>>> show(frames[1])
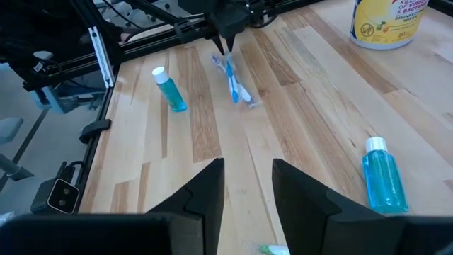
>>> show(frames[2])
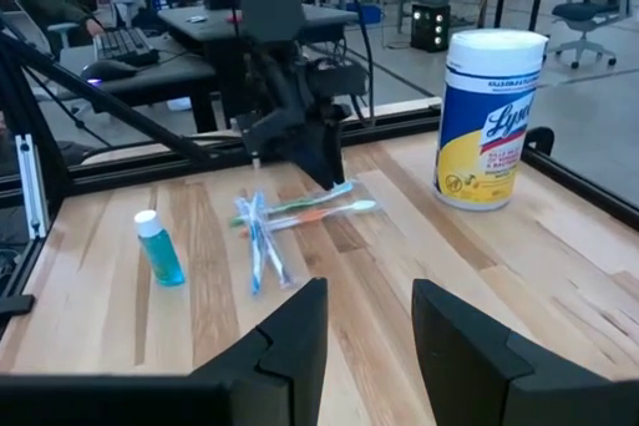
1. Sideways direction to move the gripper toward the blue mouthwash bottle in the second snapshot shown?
left
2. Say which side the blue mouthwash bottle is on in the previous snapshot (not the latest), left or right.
right
